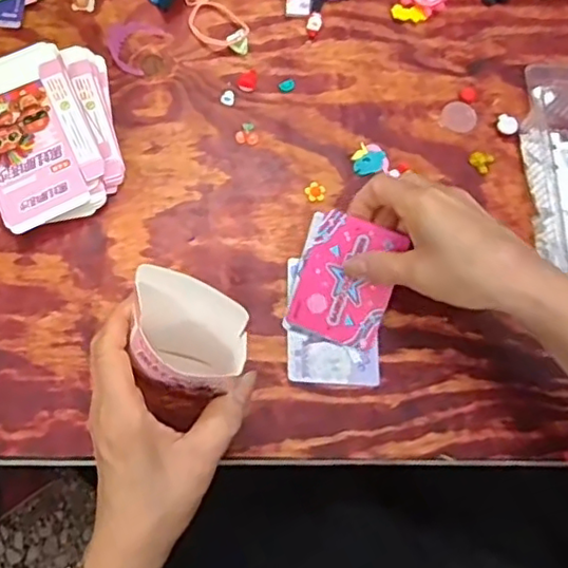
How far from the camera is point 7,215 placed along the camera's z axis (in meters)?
0.451

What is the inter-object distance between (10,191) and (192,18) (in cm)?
22.6

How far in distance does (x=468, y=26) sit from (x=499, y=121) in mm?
101

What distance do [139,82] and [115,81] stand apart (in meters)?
0.021

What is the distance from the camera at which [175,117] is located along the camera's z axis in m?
0.509

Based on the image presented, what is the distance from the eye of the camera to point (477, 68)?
1.820 feet

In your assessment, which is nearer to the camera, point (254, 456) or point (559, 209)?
point (254, 456)

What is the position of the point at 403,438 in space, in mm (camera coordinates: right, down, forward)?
(76, 98, 475)

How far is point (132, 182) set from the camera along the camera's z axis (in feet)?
1.616

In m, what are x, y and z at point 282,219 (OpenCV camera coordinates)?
(-0.003, -0.054, 0.500)

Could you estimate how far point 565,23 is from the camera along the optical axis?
0.578m

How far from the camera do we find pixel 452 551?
0.506 metres

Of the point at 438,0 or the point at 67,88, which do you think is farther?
the point at 438,0

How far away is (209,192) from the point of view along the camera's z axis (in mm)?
499

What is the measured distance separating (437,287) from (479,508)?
20.4cm

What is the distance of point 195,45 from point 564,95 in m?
0.313

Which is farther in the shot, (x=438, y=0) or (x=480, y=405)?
(x=438, y=0)

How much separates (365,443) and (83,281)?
0.229 meters

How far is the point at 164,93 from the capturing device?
51.4 centimetres

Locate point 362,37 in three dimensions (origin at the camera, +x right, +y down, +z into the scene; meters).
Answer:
(0.070, -0.224, 0.556)

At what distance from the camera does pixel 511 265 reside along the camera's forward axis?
40.6cm
